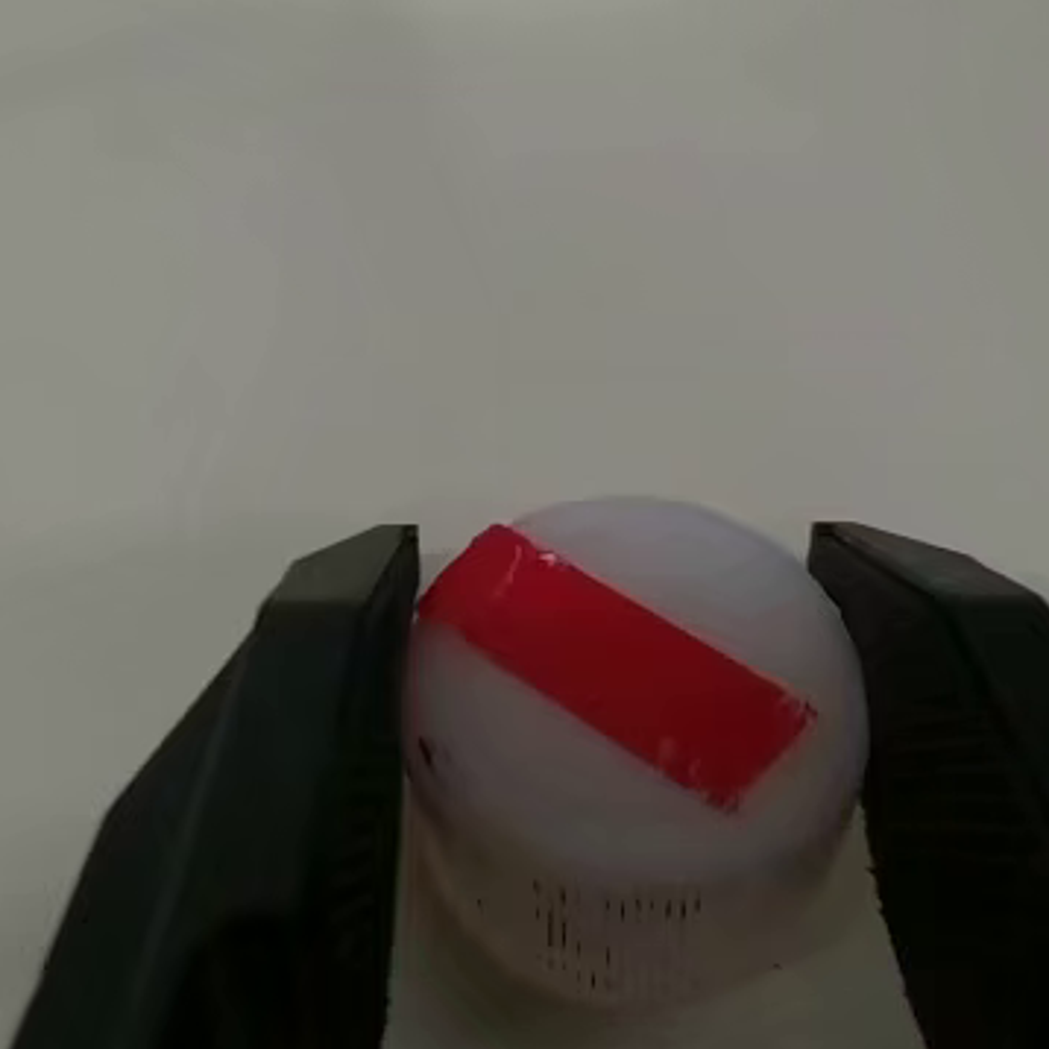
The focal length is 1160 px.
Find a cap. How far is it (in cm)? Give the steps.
Location: (625, 742)
Edges: (635, 499), (635, 1000)
Span in pixels = 1000 - 499 = 501 px
True span ≈ 3.7 cm
Distance from the camera = focal length · true span / span in pixels = 1160 · 3.7 / 501 = 8.6 cm
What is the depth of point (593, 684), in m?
0.081
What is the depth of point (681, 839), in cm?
7.7
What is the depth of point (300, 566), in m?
0.089
